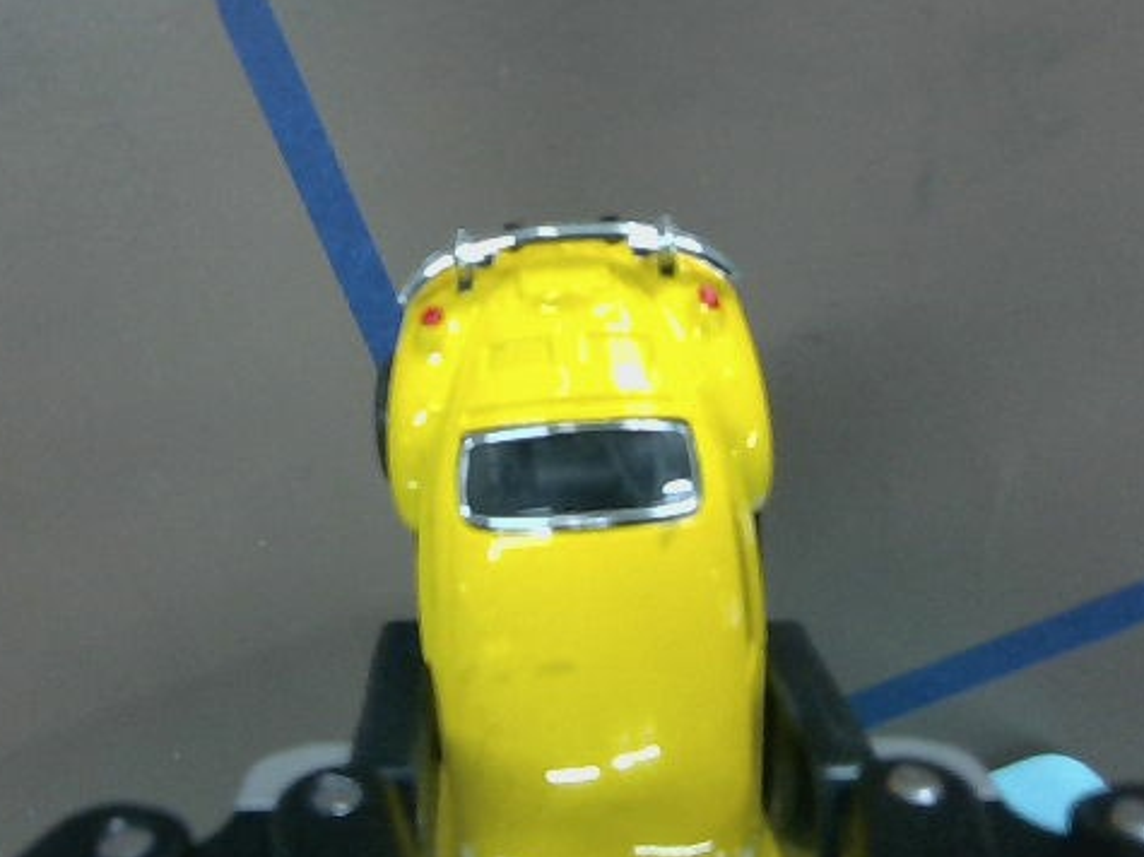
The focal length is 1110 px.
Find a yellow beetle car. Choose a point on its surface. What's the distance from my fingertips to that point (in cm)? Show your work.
Where the fingertips would meet: at (593, 695), depth ≈ 16.0 cm
Yellow beetle car: at (576, 417), depth ≈ 12.7 cm
Forward = object depth - fingertip depth = 12.7 - 16.0 = -3.3 cm
Right of the fingertips ≈ -0.4 cm
Down from the fingertips ≈ -4.4 cm
Distance = √(forward² + right² + down²) = √((-3.3)² + (-0.4)² + (-4.4)²) = 5.5 cm
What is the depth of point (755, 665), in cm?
13.1
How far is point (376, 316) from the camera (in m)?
0.23
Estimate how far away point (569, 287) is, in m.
0.14
